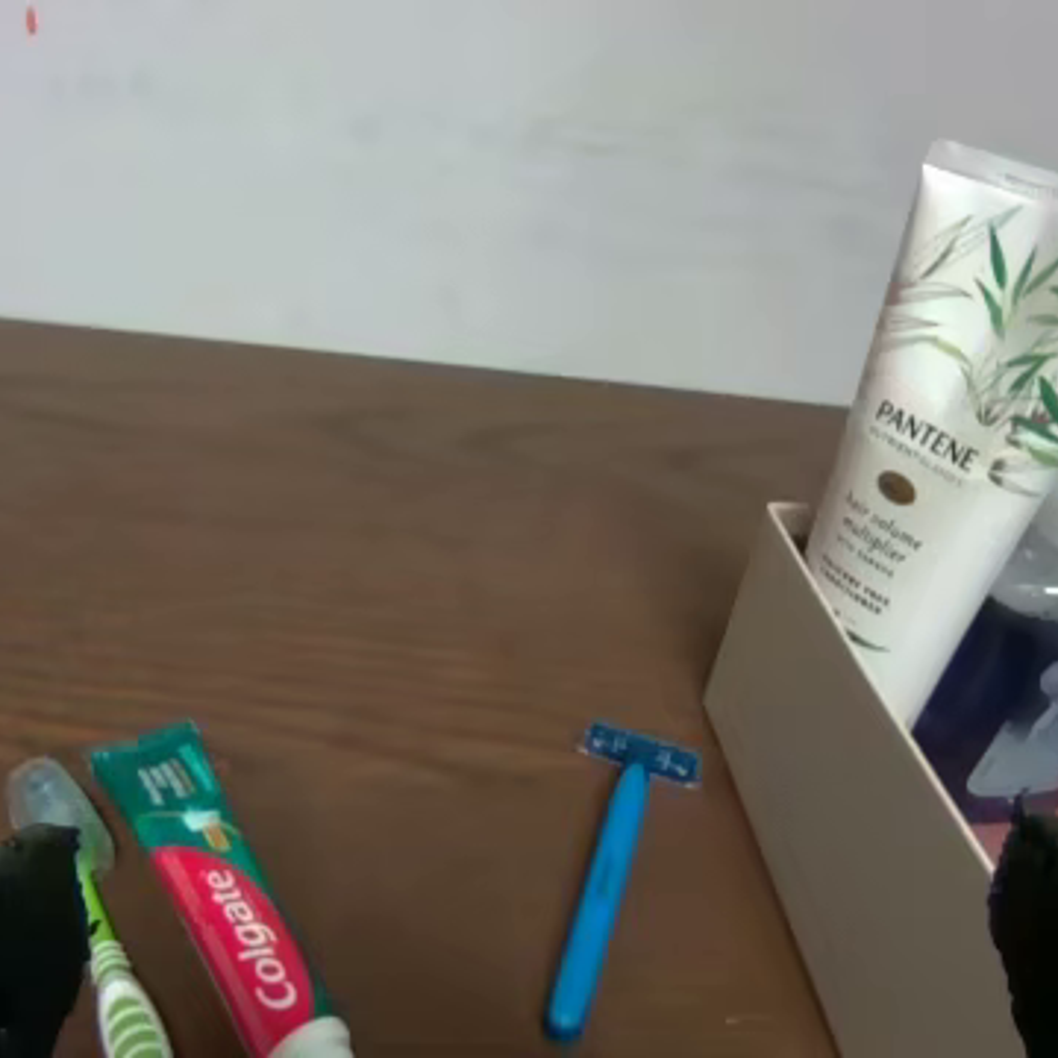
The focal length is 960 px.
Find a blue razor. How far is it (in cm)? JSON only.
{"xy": [642, 753], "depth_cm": 33.5}
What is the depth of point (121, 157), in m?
0.527
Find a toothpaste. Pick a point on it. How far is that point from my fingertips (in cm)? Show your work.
Where the fingertips would meet: pixel (513, 869), depth: about 9.5 cm
Toothpaste: pixel (157, 780), depth: about 28.5 cm
Forward = object depth - fingertip depth = 28.5 - 9.5 = 19.0 cm
Right of the fingertips: about -10.9 cm
Down from the fingertips: about 4.1 cm
Distance = sqrt(forward^2 + right^2 + down^2) = sqrt(19.0^2 + (-10.9)^2 + 4.1^2) = 22.3 cm
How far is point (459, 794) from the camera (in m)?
0.314
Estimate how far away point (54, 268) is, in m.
0.559
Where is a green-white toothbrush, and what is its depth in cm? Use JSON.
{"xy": [48, 797], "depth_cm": 26.1}
